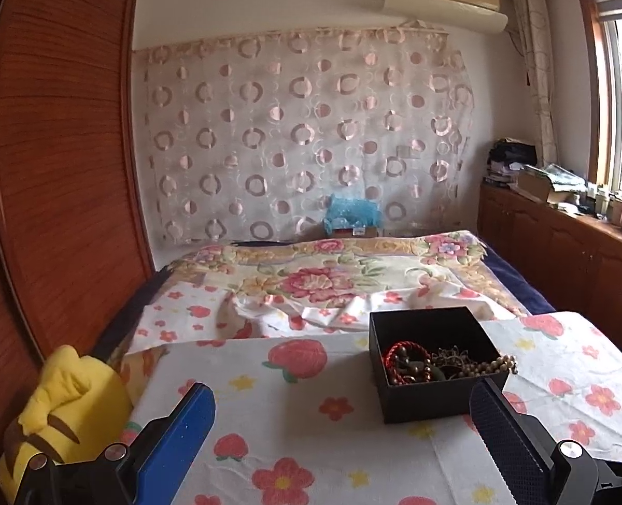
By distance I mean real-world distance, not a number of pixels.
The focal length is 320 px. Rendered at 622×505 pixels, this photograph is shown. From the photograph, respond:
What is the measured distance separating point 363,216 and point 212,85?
1375mm

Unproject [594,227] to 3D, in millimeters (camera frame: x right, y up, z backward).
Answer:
(1308, 176, -1056)

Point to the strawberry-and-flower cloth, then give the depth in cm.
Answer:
(344, 460), 24.2 cm

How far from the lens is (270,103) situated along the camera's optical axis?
192.3 centimetres

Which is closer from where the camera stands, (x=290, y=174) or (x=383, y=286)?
(x=383, y=286)

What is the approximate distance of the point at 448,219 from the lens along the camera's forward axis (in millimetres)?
2188

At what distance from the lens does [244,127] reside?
1.969m

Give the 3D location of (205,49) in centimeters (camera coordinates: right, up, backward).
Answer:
(-74.2, 139.0, -176.4)

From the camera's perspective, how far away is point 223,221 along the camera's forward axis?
7.151ft

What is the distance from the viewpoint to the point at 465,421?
0.865 feet

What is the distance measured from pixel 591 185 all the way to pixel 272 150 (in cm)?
202.0

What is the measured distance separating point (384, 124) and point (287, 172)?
72.7cm

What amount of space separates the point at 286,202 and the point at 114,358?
5.281 feet

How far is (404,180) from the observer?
83.17 inches

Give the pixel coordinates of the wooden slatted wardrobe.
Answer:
(33, 201)

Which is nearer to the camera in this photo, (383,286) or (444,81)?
(383,286)

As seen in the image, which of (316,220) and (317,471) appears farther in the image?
(316,220)

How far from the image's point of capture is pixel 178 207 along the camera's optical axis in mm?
2127

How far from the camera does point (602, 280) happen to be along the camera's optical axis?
99.9 centimetres
